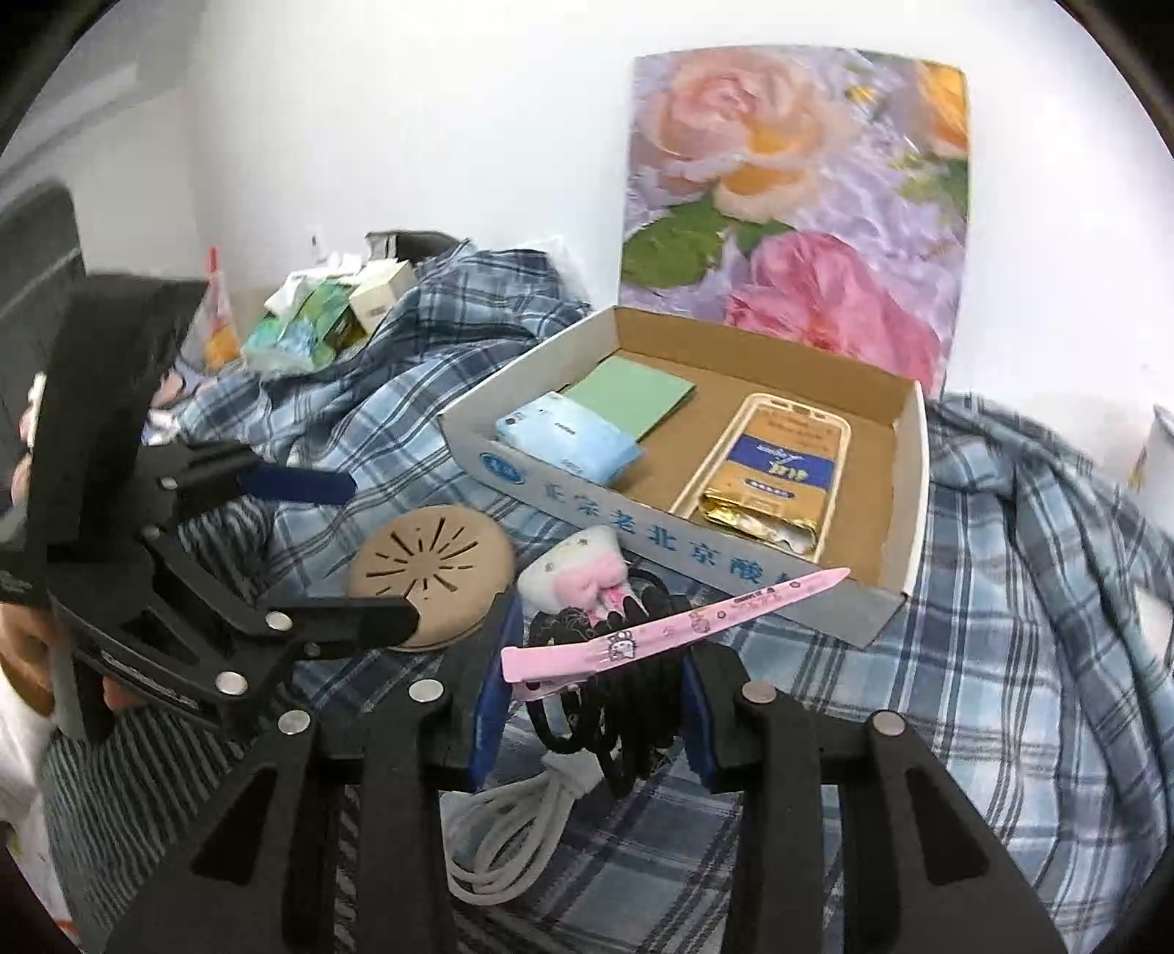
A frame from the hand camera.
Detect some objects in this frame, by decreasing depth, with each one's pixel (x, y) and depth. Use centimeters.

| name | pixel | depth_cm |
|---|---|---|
| white cardboard box | [380, 284] | 40.5 |
| green paper card | [633, 396] | 28.8 |
| floral picture board | [816, 197] | 25.0 |
| blue tissue pack | [552, 428] | 23.6 |
| gold foil snack package | [774, 479] | 20.0 |
| white cardboard box | [877, 529] | 19.5 |
| round brown plastic disc | [450, 562] | 18.9 |
| white plush toy | [587, 571] | 16.8 |
| white coiled cable | [522, 824] | 11.4 |

